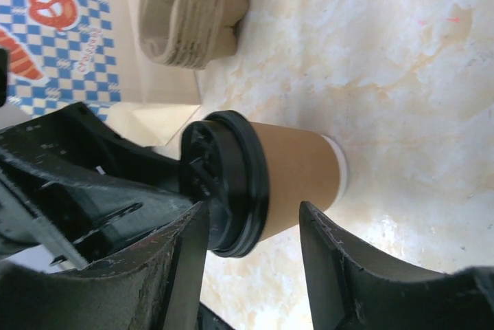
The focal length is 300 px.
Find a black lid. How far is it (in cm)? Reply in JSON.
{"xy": [222, 164], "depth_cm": 15.3}
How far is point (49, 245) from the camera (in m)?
0.19
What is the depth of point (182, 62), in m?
0.28
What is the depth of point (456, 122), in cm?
16.1
